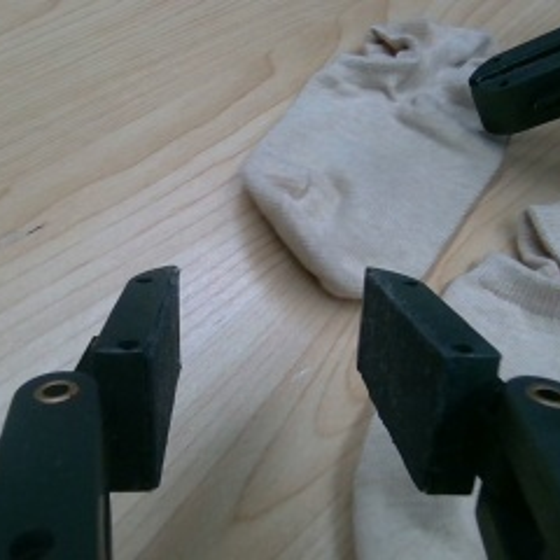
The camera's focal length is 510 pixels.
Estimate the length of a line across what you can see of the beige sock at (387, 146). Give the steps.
Real size ≈ 8.4 cm
Opposite edges: (308, 83), (465, 208)
Apparent size = sqrt((465 - 308)^2 + (208 - 83)^2) = 201 px
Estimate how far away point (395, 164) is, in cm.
19.8
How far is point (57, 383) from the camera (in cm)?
7.1
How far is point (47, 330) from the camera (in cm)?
14.7
